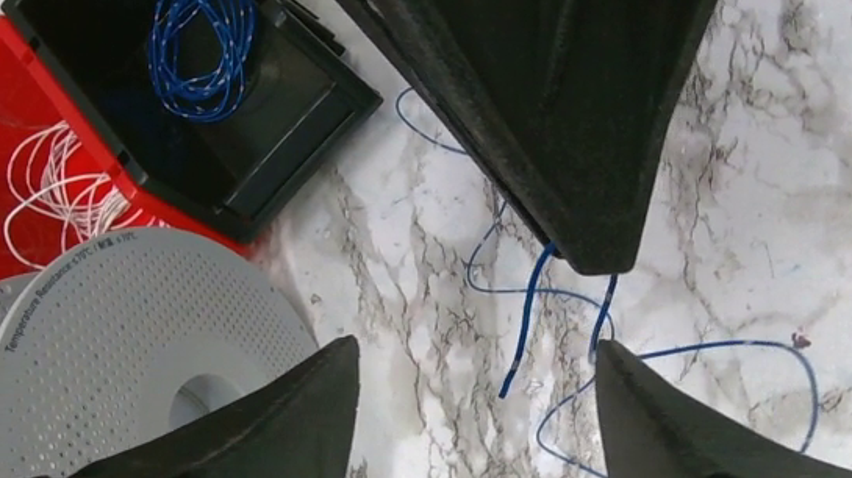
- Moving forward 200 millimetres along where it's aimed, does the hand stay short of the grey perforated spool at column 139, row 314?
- nope
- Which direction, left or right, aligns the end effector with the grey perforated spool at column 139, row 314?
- left
